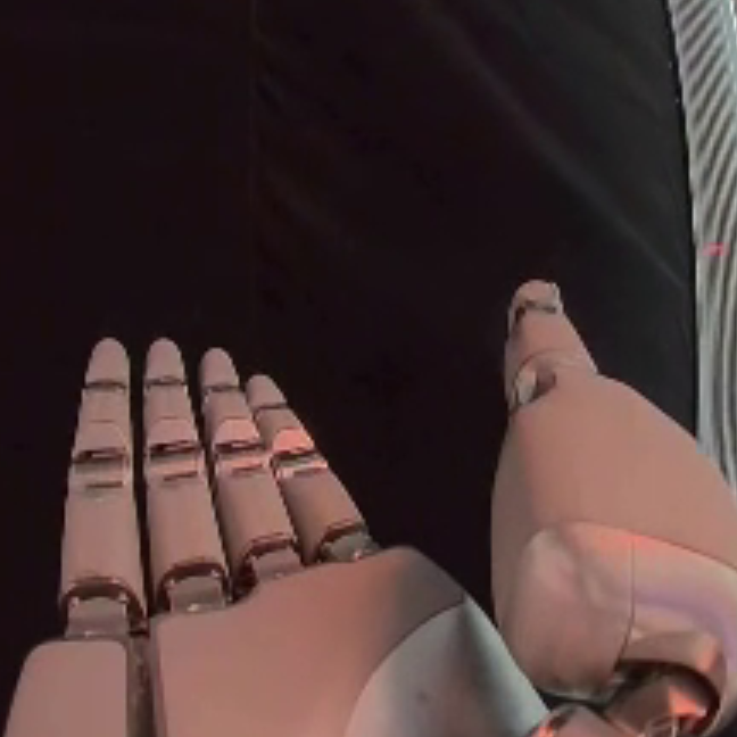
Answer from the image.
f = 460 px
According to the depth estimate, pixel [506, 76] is 81.9 cm from the camera.
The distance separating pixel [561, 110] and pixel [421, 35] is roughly 38.6 cm.
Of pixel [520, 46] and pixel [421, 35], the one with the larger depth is pixel [520, 46].
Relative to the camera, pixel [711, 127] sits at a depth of 119.1 cm.
